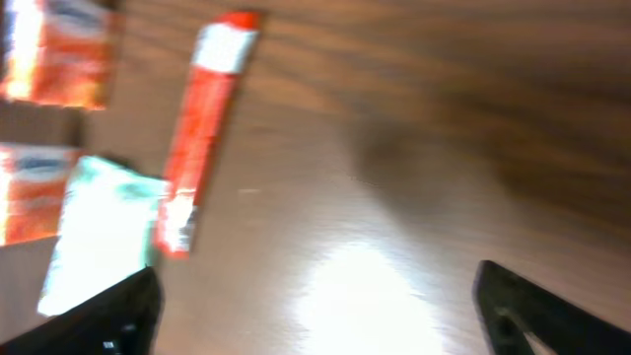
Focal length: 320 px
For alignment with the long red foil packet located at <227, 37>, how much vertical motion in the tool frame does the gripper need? Up by 6.7 centimetres.
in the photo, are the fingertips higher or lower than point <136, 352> Higher.
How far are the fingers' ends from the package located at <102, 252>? Approx. 19.0 centimetres.
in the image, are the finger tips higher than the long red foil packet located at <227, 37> No.
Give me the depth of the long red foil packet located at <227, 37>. Approx. 17.9 centimetres.
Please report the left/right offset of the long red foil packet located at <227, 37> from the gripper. Left by 4.9 centimetres.
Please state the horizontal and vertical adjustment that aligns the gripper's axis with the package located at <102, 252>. Left by 14.5 centimetres; down by 6.7 centimetres.
